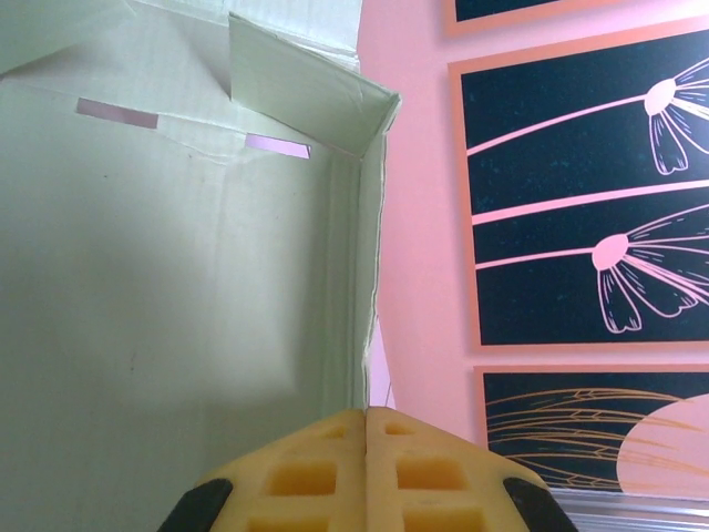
depth from camera for the surface at (595, 258)
I need it in inches.
17.9 inches
From the camera, how far is the surface at (234, 490) (inches)?
2.4 inches
What is the distance between the camera and the paper box near (167, 222) (inches)?
5.3 inches
What's the camera depth reading for the surface at (471, 43) (inches)?
15.2 inches
Give me the range from the camera to the surface at (324, 275). I need it in inches.
5.6 inches
